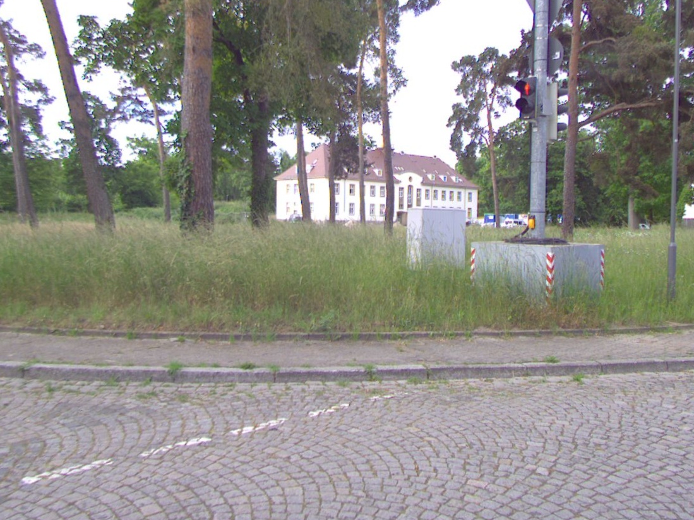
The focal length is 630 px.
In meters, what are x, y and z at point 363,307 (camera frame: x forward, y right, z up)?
(8.11, 0.21, -0.58)

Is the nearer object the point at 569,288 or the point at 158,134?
the point at 569,288

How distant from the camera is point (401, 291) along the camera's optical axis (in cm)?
893

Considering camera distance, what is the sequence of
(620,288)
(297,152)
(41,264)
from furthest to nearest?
(297,152) → (620,288) → (41,264)

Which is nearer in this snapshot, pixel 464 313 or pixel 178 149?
pixel 464 313

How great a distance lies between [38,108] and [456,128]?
1783 inches

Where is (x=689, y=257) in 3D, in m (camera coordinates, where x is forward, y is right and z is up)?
(10.99, 5.90, 0.05)

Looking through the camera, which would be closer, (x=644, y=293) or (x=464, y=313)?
(x=464, y=313)

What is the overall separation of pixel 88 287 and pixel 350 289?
11.4ft

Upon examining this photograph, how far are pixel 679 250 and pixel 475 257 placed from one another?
4220 mm

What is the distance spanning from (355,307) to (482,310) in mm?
1700

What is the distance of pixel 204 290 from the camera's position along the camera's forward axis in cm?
811

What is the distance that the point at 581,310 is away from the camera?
8.51m

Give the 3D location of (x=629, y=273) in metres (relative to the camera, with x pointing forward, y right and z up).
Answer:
(10.04, 4.46, -0.20)

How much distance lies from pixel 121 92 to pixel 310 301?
164 ft

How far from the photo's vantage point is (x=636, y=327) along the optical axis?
8575 millimetres

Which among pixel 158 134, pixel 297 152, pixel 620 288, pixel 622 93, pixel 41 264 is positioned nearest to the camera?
pixel 41 264

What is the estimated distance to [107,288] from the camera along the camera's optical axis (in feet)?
27.0

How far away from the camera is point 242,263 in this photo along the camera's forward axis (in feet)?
27.6

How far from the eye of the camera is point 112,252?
859 centimetres

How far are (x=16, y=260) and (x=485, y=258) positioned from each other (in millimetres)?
6555

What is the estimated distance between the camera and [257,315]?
786cm

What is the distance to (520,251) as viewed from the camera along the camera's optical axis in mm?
8539
